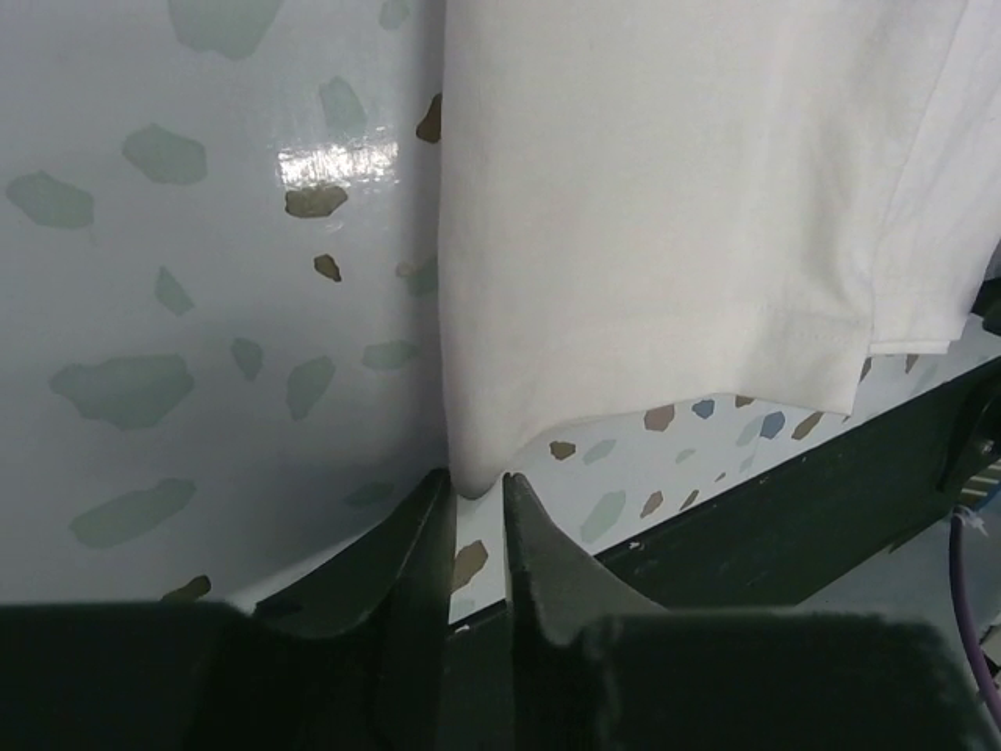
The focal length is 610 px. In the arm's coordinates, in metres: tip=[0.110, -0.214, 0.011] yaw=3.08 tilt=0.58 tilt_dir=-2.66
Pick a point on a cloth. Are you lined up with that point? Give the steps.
Cloth: pixel (673, 172)
Spot straight below the gripper: (476, 481)
Error right in the picture ~ 0.051 m
Error up in the picture ~ 0.067 m
Picture right, in the arm's axes = (cos(yaw), sin(yaw)) = (cos(3.08), sin(3.08)) = (-0.998, 0.062)
Picture up, in the arm's axes = (-sin(yaw), cos(yaw)) = (-0.062, -0.998)
Move = error right * picture right + error up * picture up = 0.051 * (-0.998, 0.062) + 0.067 * (-0.062, -0.998) = (-0.055, -0.064) m
Target = tip + move = (0.110, -0.214) + (-0.055, -0.064) = (0.055, -0.278) m
Length of the move = sqrt((-0.055)**2 + (-0.064)**2) = 0.084 m
Lined up (within 0.02 m)? 0.084 >= 0.02, so no
